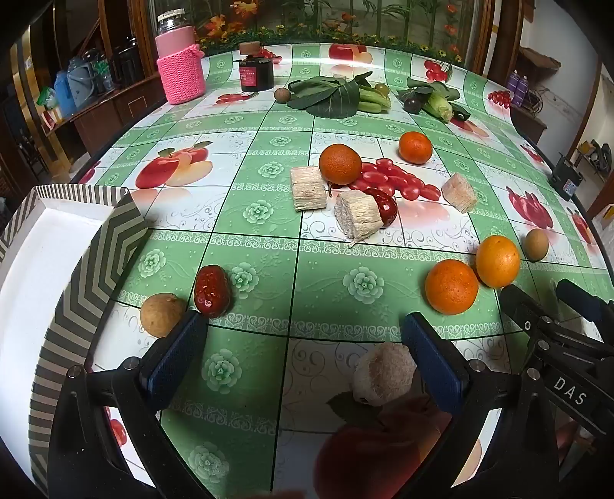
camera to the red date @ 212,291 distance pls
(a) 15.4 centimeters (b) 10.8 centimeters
(b)
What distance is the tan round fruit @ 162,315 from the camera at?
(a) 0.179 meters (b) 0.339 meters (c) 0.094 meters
(c)
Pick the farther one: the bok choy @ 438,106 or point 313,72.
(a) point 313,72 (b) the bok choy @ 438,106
(a)
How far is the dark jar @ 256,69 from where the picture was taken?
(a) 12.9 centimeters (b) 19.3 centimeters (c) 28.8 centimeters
(c)
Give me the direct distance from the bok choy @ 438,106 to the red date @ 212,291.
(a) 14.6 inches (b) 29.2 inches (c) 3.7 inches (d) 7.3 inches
(a)
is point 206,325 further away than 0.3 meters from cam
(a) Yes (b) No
(b)
